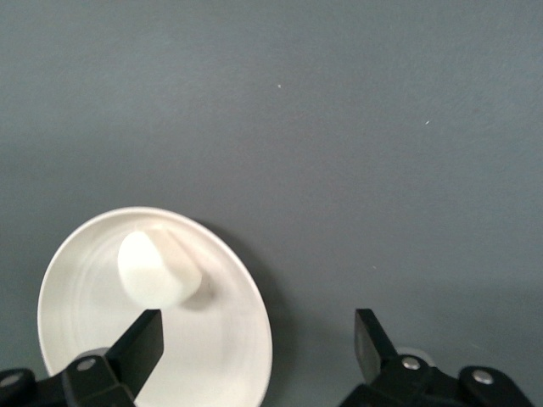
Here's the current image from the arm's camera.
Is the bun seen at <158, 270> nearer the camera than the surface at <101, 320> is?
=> Yes.
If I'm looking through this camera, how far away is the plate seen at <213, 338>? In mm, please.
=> 262 millimetres.
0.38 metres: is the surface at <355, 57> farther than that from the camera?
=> No.
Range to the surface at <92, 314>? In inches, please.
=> Somewhere near 11.0 inches.
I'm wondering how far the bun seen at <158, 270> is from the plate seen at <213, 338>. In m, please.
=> It comes to 0.078 metres.
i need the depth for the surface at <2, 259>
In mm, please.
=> Depth: 301 millimetres.
